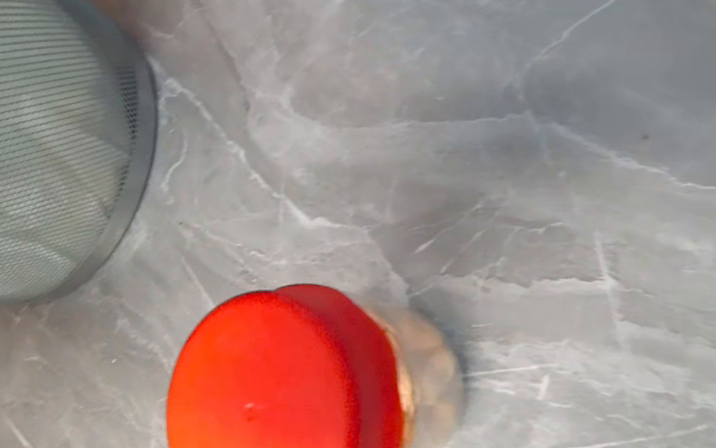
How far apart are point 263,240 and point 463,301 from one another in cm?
12.5

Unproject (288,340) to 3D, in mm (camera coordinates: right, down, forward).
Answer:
(-20, 31, 148)

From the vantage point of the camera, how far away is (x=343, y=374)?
0.460 feet

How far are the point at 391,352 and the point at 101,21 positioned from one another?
12.07 inches

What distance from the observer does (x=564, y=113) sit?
263mm

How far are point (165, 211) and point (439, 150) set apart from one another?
0.610 feet

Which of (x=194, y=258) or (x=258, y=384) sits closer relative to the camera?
(x=258, y=384)

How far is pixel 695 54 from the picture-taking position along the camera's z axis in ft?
0.80

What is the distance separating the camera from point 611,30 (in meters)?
0.26

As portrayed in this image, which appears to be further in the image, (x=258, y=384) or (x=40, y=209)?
(x=40, y=209)

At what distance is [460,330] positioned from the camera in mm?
262

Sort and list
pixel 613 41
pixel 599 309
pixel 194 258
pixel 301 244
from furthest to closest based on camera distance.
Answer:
pixel 194 258 > pixel 301 244 > pixel 613 41 > pixel 599 309

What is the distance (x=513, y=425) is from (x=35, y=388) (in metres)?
0.32

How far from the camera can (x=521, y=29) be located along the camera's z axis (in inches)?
11.01

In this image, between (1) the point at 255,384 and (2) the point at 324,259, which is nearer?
(1) the point at 255,384

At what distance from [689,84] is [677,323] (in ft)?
0.34

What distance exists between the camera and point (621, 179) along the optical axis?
24.6cm

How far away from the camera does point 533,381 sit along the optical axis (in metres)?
0.24

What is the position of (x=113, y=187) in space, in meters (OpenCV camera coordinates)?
(-0.157, -0.021, 0.338)

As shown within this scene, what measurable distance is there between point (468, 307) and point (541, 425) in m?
0.06

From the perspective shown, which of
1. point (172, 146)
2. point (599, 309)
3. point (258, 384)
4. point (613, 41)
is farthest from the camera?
point (172, 146)

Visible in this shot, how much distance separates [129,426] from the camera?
0.33m

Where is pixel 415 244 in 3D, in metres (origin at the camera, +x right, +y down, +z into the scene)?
(0.030, 0.010, 0.279)
